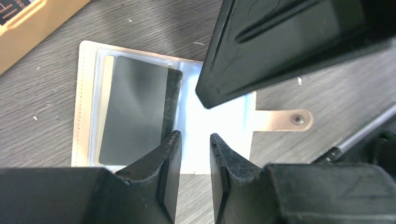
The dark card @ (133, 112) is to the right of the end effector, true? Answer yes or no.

No

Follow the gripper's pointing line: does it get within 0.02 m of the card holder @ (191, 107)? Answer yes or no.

Yes

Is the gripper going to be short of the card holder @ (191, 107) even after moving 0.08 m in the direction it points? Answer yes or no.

No

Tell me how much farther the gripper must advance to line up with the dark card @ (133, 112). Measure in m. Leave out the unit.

0.028

